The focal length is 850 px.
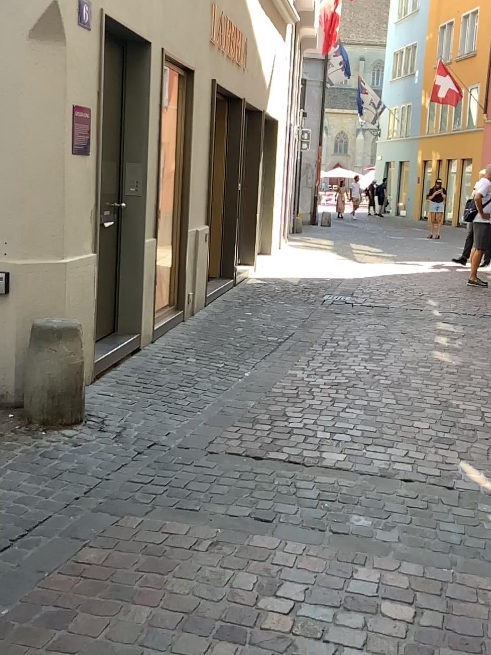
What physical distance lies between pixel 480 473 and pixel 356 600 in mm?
1572

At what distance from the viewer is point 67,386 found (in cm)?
457

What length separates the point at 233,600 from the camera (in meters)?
2.84

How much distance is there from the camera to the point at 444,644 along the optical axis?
2648 millimetres

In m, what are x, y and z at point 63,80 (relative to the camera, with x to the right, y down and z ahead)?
(-1.01, -1.37, 4.64)

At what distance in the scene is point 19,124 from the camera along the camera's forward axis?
4626 millimetres

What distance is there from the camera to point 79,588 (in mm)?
2870

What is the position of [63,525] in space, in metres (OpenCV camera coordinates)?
(-0.71, 0.77, 3.37)

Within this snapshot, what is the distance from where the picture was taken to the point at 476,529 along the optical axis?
11.6 feet

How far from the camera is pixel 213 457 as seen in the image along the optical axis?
4.27m

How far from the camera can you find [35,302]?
15.7 ft

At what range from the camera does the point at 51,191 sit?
4.73 meters

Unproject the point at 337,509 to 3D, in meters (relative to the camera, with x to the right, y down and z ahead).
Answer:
(0.39, 0.77, 3.67)
